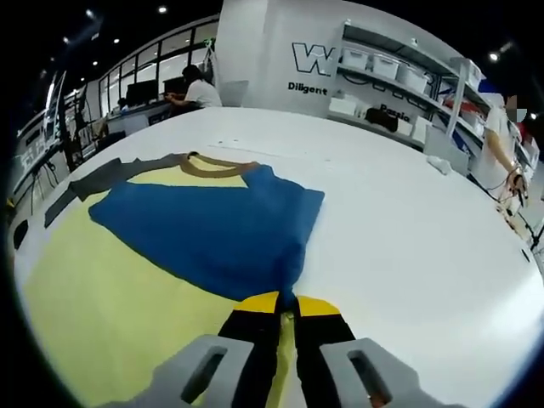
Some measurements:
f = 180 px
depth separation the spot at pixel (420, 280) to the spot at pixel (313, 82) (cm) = 173.7
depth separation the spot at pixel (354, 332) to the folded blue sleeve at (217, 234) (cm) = 4.9
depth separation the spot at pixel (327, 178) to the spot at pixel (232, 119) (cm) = 29.0
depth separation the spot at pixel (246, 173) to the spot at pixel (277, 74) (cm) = 164.1
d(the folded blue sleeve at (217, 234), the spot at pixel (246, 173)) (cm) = 11.5
